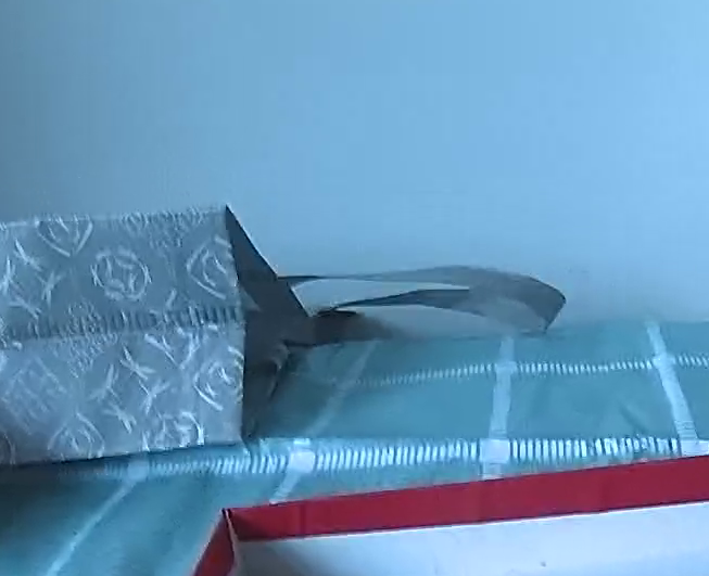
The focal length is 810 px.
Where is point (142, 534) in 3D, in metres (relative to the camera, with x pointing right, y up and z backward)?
(-0.093, -0.102, -0.330)

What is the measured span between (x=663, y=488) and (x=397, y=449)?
0.14 meters

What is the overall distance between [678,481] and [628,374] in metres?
0.16

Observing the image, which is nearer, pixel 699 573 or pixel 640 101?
pixel 699 573

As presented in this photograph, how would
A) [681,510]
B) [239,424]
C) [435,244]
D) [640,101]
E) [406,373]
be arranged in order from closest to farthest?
1. [681,510]
2. [239,424]
3. [406,373]
4. [640,101]
5. [435,244]

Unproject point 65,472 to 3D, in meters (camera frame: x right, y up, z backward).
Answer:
(-0.155, -0.091, -0.403)

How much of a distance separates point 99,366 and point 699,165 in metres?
0.47

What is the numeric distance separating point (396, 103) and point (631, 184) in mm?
198

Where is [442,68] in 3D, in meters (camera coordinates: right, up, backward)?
(0.065, 0.176, -0.630)

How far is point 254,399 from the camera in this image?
1.349ft

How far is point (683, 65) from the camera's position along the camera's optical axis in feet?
1.92

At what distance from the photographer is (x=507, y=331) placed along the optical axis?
0.49 m

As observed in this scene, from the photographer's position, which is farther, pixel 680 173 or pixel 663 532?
pixel 680 173

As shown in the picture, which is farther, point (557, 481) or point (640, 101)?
point (640, 101)

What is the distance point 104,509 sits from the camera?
1.171 ft

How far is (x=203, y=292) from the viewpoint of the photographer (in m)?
0.40

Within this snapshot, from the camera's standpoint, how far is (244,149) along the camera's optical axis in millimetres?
681

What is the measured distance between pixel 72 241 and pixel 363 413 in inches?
6.88

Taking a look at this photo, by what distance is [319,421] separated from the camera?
41.2 cm

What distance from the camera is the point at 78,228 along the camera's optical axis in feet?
1.29

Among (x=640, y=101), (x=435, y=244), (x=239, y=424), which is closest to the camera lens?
(x=239, y=424)

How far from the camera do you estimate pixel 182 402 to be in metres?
0.40

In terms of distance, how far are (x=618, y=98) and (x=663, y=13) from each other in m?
0.08
